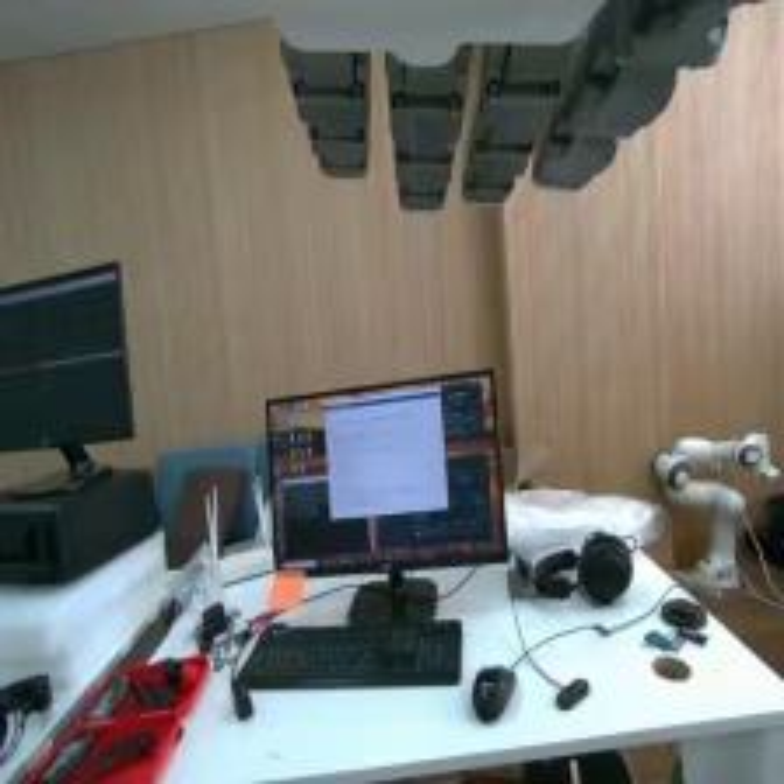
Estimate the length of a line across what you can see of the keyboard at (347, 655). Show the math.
Physical span ~ 42.1 cm
Edge pixels: (249, 659), (459, 652)
Apparent span = sqrt((459 - 249)**2 + (659 - 652)**2) = 210 px
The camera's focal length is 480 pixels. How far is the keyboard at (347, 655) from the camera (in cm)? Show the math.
Distance from the camera = focal length * physical span / apparent span = 480 * 42.1 / 210 = 96.2 cm
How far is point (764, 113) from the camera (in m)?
2.527
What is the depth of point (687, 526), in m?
2.637
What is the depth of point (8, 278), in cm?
275.6
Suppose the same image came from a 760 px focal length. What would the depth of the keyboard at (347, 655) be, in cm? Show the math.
Distance from the camera = focal length * physical span / apparent span = 760 * 42.1 / 210 = 152.4 cm
